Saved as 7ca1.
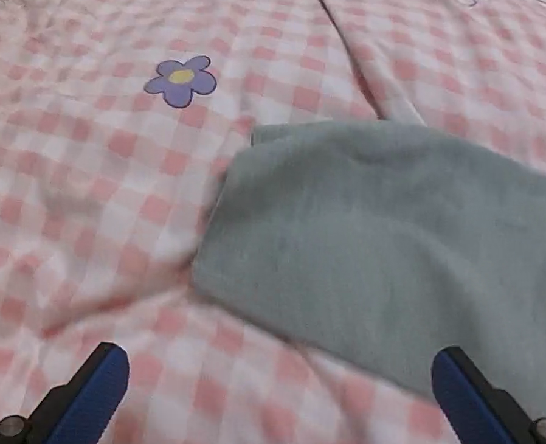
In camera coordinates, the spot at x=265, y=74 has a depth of 24.0 cm.
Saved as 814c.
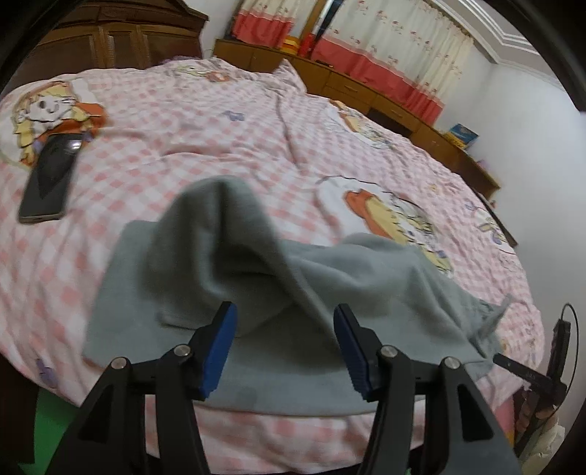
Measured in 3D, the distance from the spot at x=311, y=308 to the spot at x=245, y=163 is 28.2 cm.
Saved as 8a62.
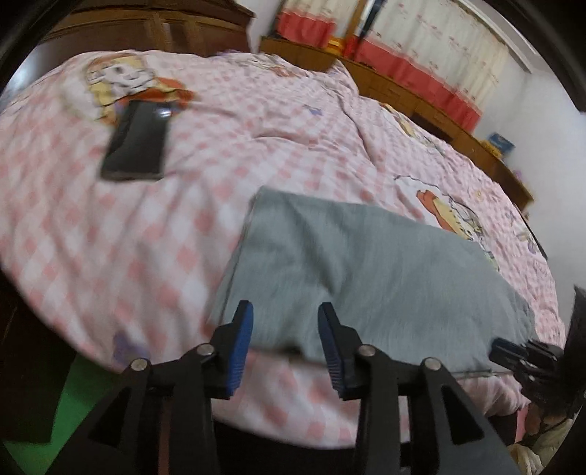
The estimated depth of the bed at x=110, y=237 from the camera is 15.4 cm.
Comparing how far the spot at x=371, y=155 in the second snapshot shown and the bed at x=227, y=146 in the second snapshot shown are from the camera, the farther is the spot at x=371, y=155 in the second snapshot shown.
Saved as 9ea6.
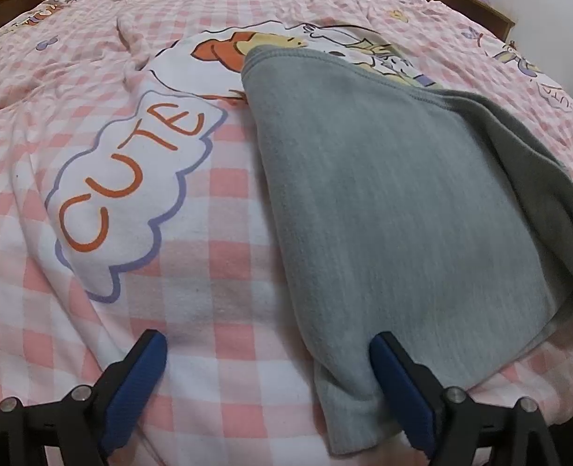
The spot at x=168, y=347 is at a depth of 9.6 cm.
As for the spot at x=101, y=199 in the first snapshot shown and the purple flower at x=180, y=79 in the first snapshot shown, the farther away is the purple flower at x=180, y=79 in the first snapshot shown.
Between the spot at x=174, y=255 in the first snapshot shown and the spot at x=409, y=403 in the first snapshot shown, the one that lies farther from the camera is the spot at x=174, y=255 in the first snapshot shown.
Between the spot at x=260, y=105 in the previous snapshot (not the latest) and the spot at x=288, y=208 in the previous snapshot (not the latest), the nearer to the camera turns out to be the spot at x=288, y=208 in the previous snapshot (not the latest).
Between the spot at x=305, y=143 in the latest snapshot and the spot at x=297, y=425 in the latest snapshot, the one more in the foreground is the spot at x=297, y=425 in the latest snapshot.
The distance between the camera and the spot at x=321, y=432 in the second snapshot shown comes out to 14.6 cm.
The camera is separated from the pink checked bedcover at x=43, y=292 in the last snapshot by 9.1 cm.
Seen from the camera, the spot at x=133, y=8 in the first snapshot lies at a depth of 30.4 cm.
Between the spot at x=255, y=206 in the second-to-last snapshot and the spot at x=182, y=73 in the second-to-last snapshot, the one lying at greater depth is the spot at x=182, y=73 in the second-to-last snapshot.
